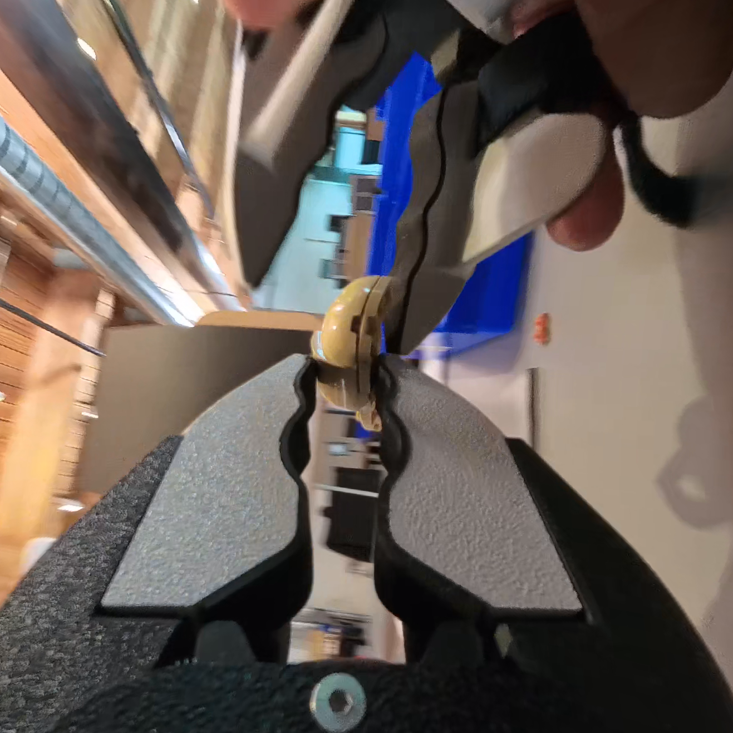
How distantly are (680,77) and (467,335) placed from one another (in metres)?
0.21

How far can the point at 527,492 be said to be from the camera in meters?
0.08

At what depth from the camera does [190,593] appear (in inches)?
2.38

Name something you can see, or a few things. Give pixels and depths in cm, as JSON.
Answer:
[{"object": "small tan curved lego assembly", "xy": [347, 325], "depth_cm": 12.2}, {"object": "blue bin", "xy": [488, 291], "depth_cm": 30.1}]

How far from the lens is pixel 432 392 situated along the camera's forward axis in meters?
0.11

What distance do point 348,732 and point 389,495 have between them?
3.8cm

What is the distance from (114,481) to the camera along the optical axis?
0.69 m

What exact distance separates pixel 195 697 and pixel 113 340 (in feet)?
2.77

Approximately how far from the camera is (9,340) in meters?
3.14

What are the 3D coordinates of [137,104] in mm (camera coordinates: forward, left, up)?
(4167, 2101, 2348)

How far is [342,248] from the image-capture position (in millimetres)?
2950

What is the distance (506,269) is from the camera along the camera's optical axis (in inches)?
12.11

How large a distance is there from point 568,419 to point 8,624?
213mm

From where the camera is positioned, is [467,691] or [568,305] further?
[568,305]

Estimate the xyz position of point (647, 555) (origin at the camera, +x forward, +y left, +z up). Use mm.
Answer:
(147, -92, -63)

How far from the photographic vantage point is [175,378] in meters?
0.68
